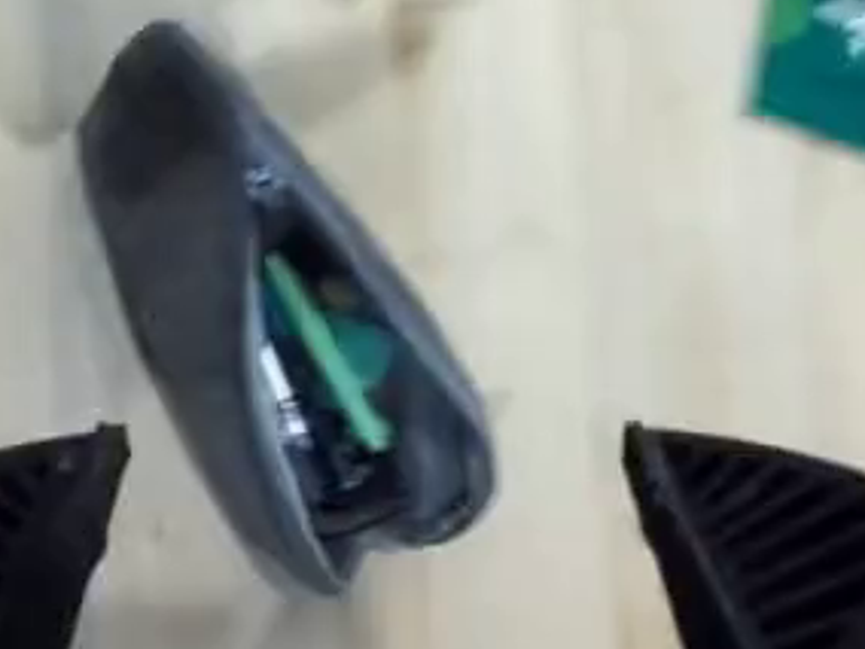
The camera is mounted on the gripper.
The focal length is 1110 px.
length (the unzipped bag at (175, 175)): 9.0 in
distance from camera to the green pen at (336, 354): 18.1 in
